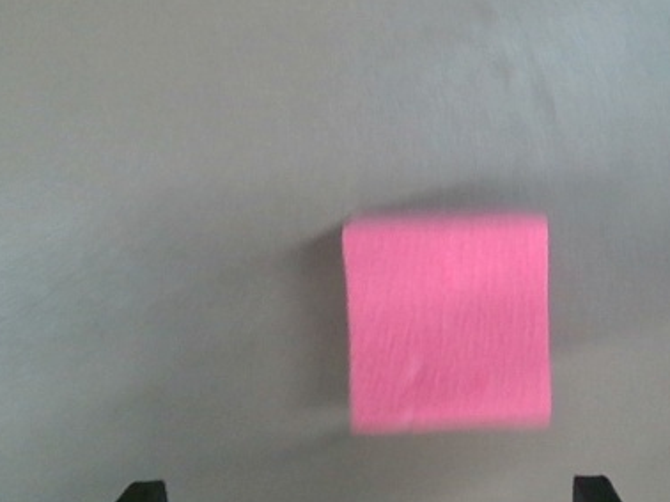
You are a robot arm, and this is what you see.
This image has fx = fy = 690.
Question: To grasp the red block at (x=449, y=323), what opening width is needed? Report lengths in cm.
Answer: 5.8 centimetres

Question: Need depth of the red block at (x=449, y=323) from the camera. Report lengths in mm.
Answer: 199 millimetres

